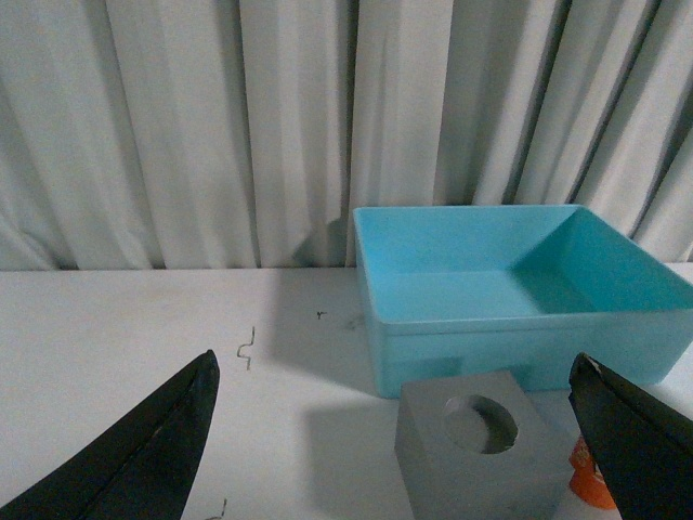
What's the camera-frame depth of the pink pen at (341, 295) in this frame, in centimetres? I can't find the pink pen in this picture.
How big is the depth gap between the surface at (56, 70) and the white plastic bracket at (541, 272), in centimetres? I don't see the white plastic bracket anywhere in the frame.
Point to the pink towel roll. I don't see any pink towel roll in this image.
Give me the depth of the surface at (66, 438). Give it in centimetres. 38.0 centimetres.
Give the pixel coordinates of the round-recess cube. (478, 446)
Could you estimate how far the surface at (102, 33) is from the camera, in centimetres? I'd estimate 44.4 centimetres.
